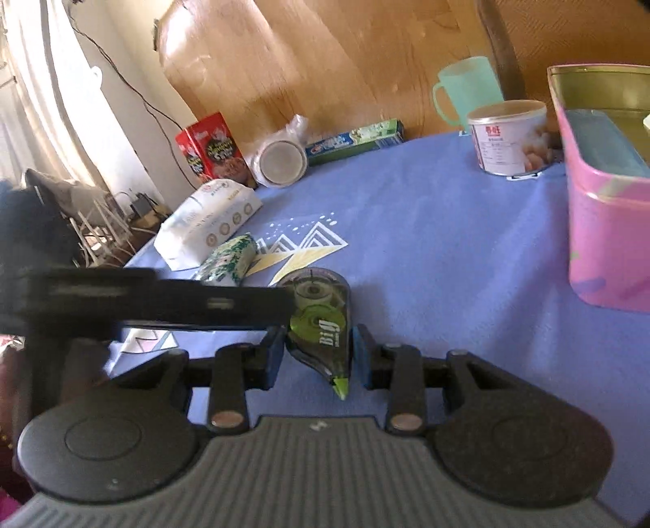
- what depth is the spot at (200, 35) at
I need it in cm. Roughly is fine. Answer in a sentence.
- Seen from the camera, the spot at (200, 35) lies at a depth of 52 centimeters.
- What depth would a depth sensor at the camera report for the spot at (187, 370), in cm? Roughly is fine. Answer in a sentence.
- By my estimate, the spot at (187, 370) is 9 centimeters from the camera.
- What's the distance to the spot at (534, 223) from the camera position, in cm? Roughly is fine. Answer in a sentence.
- The spot at (534, 223) lies at roughly 15 centimeters from the camera.
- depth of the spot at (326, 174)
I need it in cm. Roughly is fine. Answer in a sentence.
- The spot at (326, 174) is at a depth of 45 centimeters.
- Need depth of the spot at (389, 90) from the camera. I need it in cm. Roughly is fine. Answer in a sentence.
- In camera coordinates, the spot at (389, 90) has a depth of 46 centimeters.
